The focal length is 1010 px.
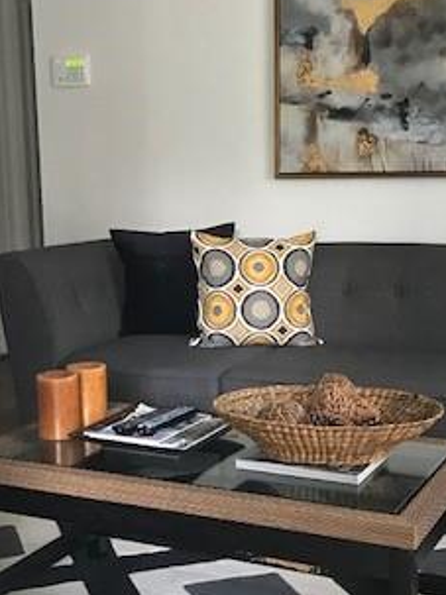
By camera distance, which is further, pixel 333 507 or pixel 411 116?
pixel 411 116

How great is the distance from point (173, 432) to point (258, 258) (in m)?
1.25

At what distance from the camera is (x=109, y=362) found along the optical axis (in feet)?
10.6

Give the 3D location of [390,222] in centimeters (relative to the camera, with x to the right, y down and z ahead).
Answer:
(63, -28, 383)

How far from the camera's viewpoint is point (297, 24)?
3.86m

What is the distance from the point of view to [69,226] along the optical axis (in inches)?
175

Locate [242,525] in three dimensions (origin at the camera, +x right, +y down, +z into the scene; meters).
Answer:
(0.04, 0.44, 1.92)

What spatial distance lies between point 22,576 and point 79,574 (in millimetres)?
225

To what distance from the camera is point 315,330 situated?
139 inches

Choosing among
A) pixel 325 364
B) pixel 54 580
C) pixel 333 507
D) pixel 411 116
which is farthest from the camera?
pixel 411 116

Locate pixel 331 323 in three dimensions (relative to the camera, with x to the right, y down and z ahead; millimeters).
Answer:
(377, 91, 3539)

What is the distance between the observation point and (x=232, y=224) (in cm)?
392

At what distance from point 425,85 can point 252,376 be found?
1.34 meters

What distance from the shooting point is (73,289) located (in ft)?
11.5

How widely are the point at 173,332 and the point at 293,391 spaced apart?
1330mm

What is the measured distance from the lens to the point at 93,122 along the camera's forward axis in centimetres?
434

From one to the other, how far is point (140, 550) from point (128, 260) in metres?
1.20

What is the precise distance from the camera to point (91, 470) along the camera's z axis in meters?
2.08

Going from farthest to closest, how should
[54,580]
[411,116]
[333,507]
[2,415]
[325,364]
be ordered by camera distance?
[2,415] > [411,116] > [325,364] > [54,580] > [333,507]

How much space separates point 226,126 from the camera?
4.07 meters

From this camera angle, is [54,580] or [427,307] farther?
[427,307]

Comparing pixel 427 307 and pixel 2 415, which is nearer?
pixel 427 307

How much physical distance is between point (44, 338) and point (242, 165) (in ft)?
3.91
